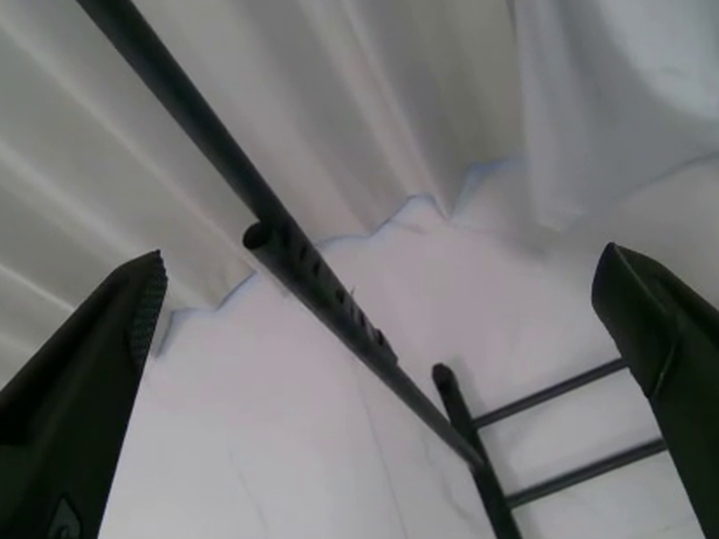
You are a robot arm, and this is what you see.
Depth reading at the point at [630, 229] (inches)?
roughly 44.7 in
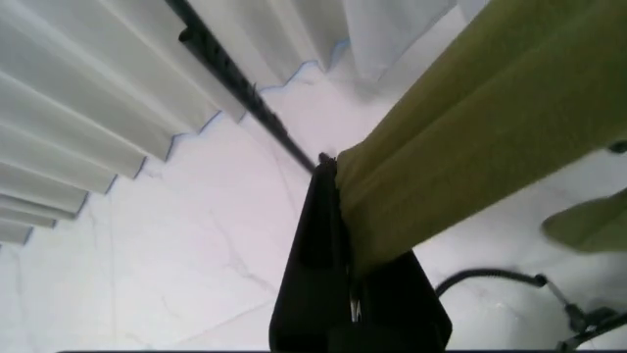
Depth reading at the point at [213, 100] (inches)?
roughly 48.8 in
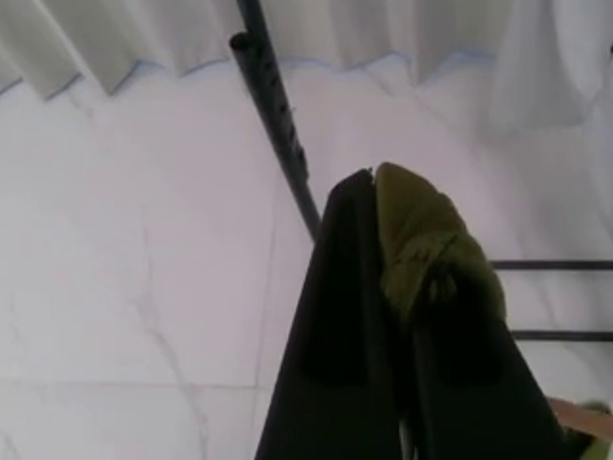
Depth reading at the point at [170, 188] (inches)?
roughly 58.6 in
